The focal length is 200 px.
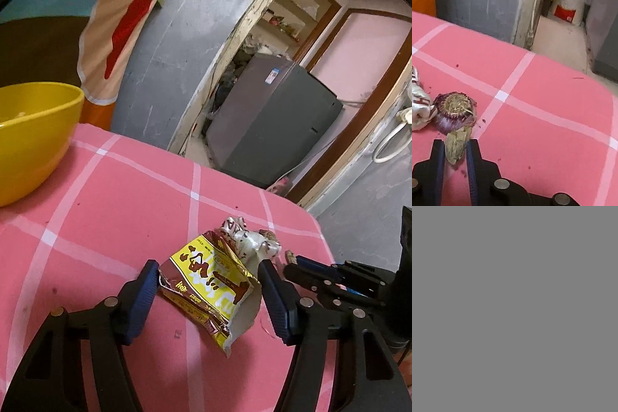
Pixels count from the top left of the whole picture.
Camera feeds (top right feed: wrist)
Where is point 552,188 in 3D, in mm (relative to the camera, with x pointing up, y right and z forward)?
(-55, 28, 122)

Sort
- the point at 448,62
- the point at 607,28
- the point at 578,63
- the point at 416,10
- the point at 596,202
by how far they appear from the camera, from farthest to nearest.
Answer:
1. the point at 578,63
2. the point at 607,28
3. the point at 416,10
4. the point at 448,62
5. the point at 596,202

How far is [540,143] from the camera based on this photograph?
5.67 inches

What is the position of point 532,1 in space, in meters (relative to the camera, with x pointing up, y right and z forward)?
(0.289, 0.068, 0.530)

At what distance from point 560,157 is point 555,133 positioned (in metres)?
0.021

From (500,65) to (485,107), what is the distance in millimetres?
52

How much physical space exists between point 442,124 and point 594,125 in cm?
12.2

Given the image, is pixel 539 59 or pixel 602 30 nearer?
pixel 539 59

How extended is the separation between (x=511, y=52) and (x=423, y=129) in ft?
0.407

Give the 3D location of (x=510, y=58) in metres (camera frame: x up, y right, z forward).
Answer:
(0.046, -0.003, 0.201)

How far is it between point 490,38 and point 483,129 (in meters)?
0.117

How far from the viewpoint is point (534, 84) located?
183 mm

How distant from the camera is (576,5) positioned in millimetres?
1262

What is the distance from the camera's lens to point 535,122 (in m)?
0.156

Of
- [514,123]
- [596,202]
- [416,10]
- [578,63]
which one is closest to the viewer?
[596,202]

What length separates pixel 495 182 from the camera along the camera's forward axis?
8.2cm

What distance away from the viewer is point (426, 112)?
11.8 cm

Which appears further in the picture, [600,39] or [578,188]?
[600,39]

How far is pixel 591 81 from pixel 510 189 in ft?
0.524

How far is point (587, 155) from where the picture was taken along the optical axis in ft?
0.456

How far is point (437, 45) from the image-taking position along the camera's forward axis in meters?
0.191

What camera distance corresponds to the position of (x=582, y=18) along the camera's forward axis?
1348mm

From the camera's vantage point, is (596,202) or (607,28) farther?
(607,28)
